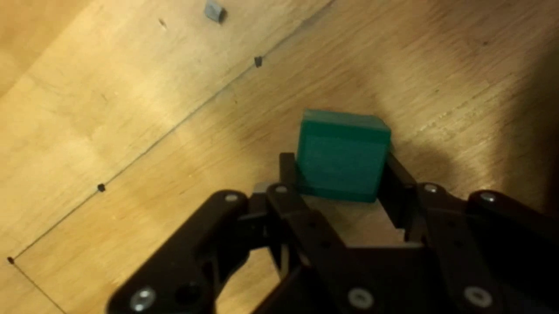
- Estimate the distance from the camera to the spot at pixel [201, 185]. Roughly is fine. Reply in plain English.
- Seen from the camera, the spot at pixel [201, 185] lies at a depth of 23 cm.
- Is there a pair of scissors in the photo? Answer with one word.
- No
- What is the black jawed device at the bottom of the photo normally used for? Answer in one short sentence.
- It is used to grasp and hold objects.
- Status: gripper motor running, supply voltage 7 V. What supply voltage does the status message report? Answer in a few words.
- 7 V
- closer one? the spot at pixel [77, 24] / the spot at pixel [477, 46]
Reply in plain English.
- Of the two, the spot at pixel [77, 24] and the spot at pixel [477, 46], the one nearest the camera is the spot at pixel [477, 46].
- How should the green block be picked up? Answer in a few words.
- Grip it gently on opposite sides.
- Which sits further from the lens, the green cube at [342, 157] or the spot at pixel [507, 302]? Reply in plain English.
- As for the spot at pixel [507, 302] and the green cube at [342, 157], the farther away is the green cube at [342, 157].
- Which is nearer in depth, the spot at pixel [320, 220] or the spot at pixel [412, 90]? Reply in plain English.
- Between the spot at pixel [320, 220] and the spot at pixel [412, 90], the lens is nearest to the spot at pixel [320, 220].
